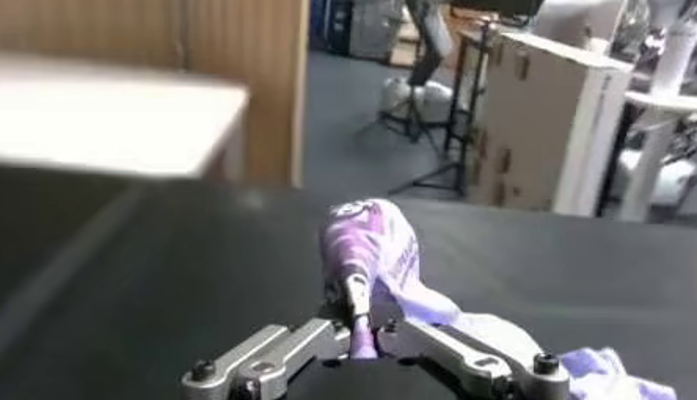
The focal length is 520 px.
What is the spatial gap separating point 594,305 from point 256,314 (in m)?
0.288

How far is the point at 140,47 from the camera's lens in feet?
4.323

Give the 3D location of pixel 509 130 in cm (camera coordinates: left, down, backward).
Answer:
(-52.5, -22.6, -168.9)

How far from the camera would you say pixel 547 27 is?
8.706 ft

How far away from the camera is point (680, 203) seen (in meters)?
2.791

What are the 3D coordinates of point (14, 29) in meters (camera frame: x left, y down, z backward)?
(0.837, -0.428, -1.255)

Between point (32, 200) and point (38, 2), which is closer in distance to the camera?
point (32, 200)

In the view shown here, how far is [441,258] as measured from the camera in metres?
0.493

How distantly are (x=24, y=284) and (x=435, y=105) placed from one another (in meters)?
3.517

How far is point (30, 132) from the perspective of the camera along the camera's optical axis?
0.696 metres

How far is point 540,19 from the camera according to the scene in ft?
8.950

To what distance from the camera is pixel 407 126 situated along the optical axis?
3.579m

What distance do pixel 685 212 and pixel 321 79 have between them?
3219 mm

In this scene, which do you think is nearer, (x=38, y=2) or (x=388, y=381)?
(x=388, y=381)

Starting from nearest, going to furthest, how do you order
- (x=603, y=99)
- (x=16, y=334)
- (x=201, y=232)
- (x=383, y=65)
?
(x=16, y=334) < (x=201, y=232) < (x=603, y=99) < (x=383, y=65)

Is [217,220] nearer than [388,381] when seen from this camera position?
No

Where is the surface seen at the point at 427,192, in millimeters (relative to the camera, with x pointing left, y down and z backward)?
(-406, -41, -2665)

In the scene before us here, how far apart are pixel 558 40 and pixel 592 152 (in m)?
1.485

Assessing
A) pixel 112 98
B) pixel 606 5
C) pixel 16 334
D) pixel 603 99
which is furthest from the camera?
pixel 606 5

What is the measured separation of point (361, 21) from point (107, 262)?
6.046m

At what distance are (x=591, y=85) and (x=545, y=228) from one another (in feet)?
2.652

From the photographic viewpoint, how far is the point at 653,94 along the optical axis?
53.35 inches

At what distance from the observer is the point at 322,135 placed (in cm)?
338.0
